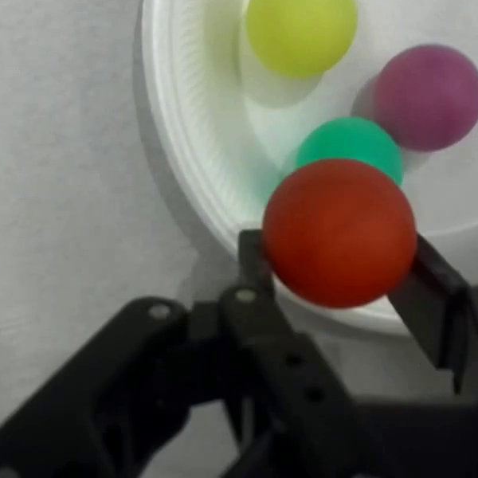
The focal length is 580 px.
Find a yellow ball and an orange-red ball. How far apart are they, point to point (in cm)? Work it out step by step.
Yellow ball: pixel (303, 13), depth ≈ 19.5 cm
Orange-red ball: pixel (338, 220), depth ≈ 14.0 cm
Offset in the image plane ≈ 6.7 cm
Depth offset = 19.5 − 14.0 = 5.5 cm
Distance = √(offset in the image plane² + depth offset²) = √(6.7² + 5.5²) = 8.7 cm
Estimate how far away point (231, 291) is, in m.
0.129
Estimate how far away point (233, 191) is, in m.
0.217
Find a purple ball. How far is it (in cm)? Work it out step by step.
Location: (430, 94)
Edge pixels: (429, 45), (429, 150)
Size in the image = 150 − 45 = 105 px
Actual size ≈ 3.7 cm
Distance = focal length × actual size / size in the image = 580 × 3.7 / 105 = 20.4 cm
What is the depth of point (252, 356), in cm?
9.9
